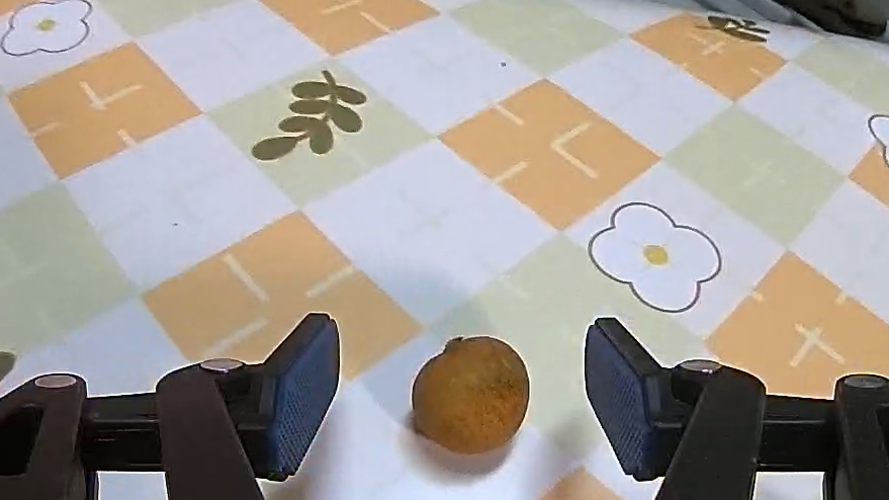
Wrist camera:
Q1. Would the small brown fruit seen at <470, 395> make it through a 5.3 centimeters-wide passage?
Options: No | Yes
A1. Yes

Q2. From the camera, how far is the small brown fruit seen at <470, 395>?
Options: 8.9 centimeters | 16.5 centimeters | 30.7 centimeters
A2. 16.5 centimeters

